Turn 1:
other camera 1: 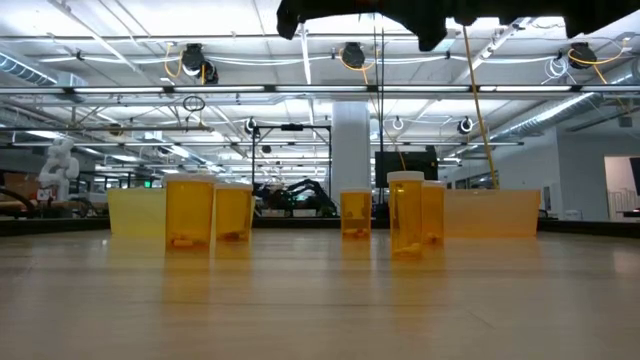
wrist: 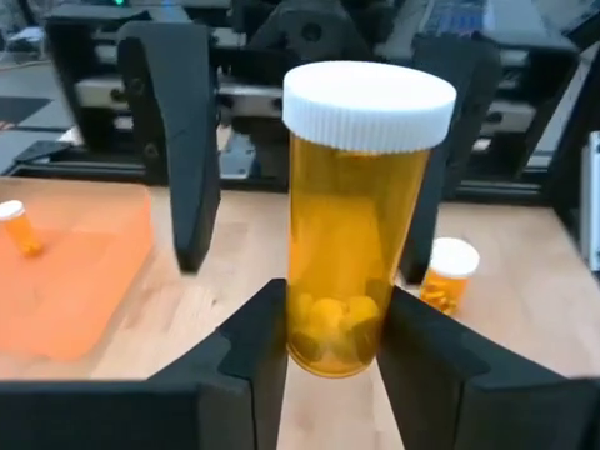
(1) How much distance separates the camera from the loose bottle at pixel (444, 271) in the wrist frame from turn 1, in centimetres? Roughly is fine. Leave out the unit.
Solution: 34
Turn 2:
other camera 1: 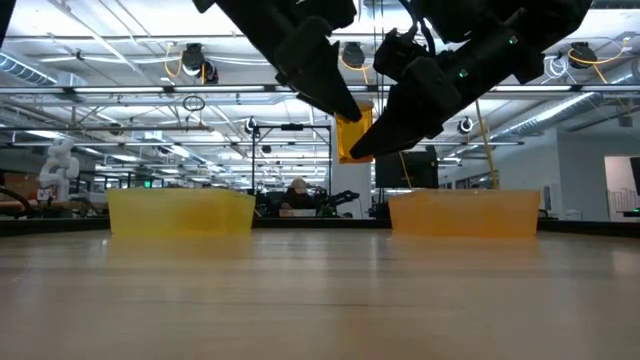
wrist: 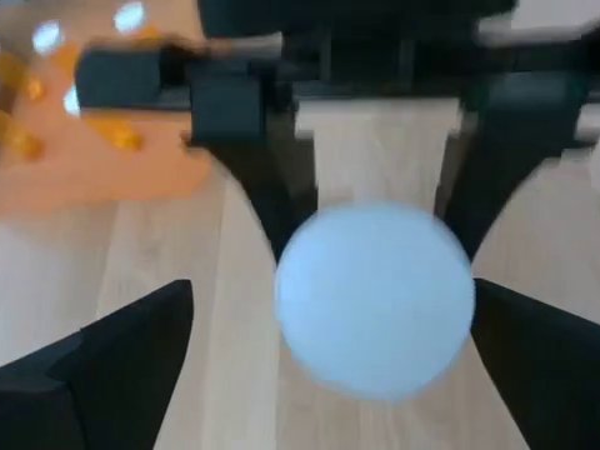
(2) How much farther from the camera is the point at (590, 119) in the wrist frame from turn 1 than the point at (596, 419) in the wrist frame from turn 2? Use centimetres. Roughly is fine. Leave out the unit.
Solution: 37
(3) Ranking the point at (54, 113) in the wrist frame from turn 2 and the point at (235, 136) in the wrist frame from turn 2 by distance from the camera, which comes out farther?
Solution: point at (54, 113) in the wrist frame from turn 2
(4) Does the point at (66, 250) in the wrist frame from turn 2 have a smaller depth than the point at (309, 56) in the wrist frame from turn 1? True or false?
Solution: false
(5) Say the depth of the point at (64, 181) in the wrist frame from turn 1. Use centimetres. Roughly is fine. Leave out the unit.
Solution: 44
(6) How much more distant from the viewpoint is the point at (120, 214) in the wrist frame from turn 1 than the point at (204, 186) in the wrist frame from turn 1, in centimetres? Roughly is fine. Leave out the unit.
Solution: 36
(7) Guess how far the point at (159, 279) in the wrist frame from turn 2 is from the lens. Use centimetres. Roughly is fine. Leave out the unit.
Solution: 29
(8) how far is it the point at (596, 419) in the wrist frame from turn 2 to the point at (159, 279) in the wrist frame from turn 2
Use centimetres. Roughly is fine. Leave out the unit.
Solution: 26
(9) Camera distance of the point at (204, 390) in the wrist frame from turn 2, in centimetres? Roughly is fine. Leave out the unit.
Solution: 25
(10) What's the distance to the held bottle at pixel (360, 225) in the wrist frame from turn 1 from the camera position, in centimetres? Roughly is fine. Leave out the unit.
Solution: 6
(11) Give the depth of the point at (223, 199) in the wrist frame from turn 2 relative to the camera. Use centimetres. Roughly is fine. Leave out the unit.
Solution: 30
